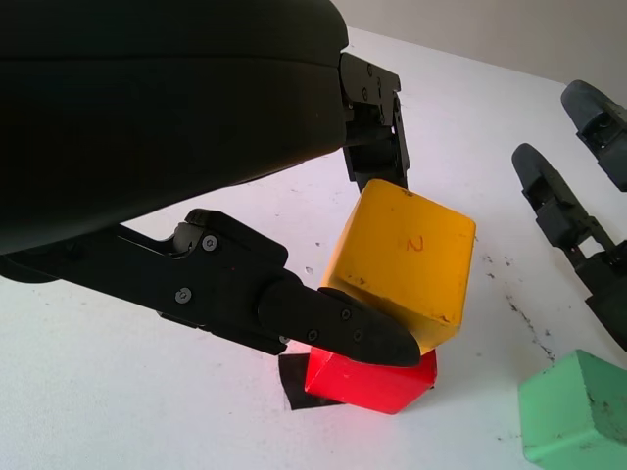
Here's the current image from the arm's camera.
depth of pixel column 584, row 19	46.1 centimetres.
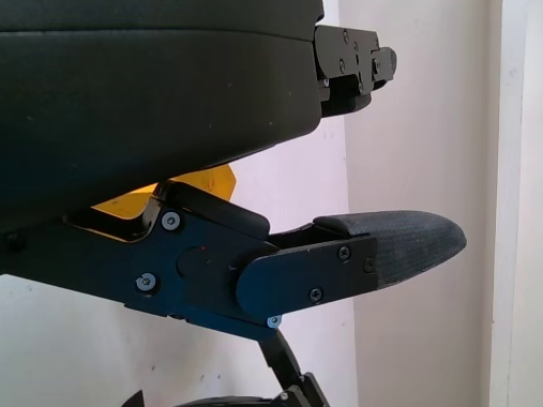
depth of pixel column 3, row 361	15.1 centimetres.
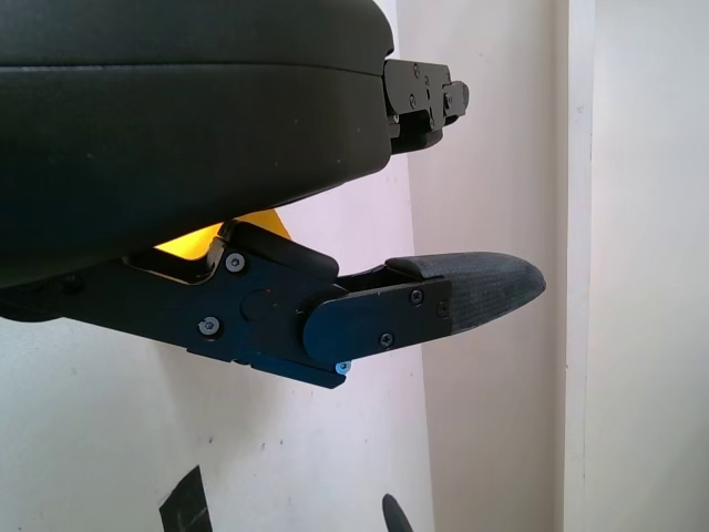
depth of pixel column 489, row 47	45.5 centimetres.
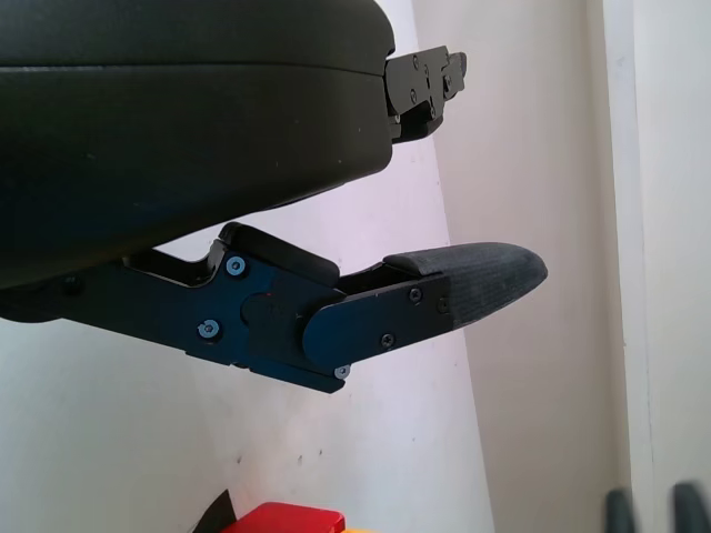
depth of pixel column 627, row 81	38.5 centimetres.
